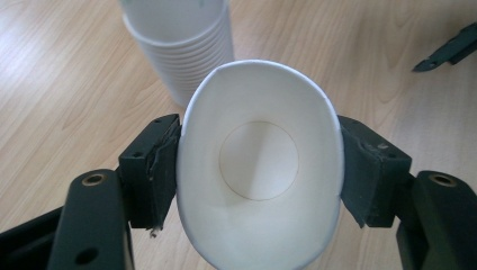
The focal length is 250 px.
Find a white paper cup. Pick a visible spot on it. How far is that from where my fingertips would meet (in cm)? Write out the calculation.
Where the fingertips would meet: pixel (259, 151), depth ≈ 11.4 cm
White paper cup: pixel (259, 163), depth ≈ 12.9 cm
Ahead = object depth - fingertip depth = 12.9 - 11.4 = 1.5 cm
Right of the fingertips ≈ 0.1 cm
Down from the fingertips ≈ 0.8 cm
Distance = √(ahead² + right² + down²) = √(1.5² + 0.1² + 0.8²) = 1.7 cm
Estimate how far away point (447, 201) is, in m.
0.059
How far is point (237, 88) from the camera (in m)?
0.103
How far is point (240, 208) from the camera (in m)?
0.117
